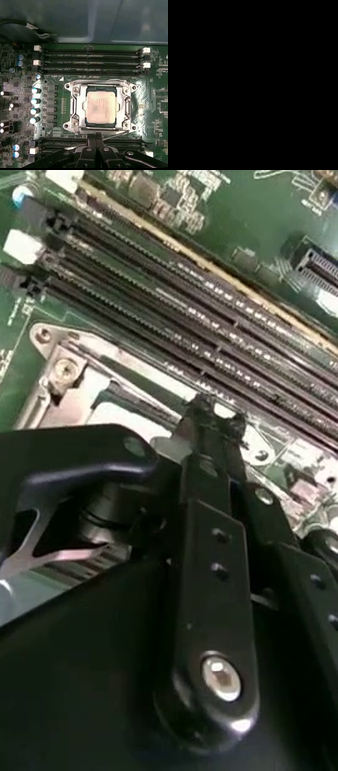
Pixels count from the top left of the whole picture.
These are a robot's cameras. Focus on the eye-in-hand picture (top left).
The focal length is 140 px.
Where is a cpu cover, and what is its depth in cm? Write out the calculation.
Pixel: (127, 105)
Endpoints: (70, 106), (131, 107)
Size in pixels = √((131 - 70)² + (107 - 106)²) = 61 px
Real size ≈ 8.3 cm
Depth = focal length × real size / size in pixels = 140 × 8.3 / 61 = 19.0 cm
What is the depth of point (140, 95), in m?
0.196
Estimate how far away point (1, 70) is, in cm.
20.0
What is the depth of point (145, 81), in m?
0.198
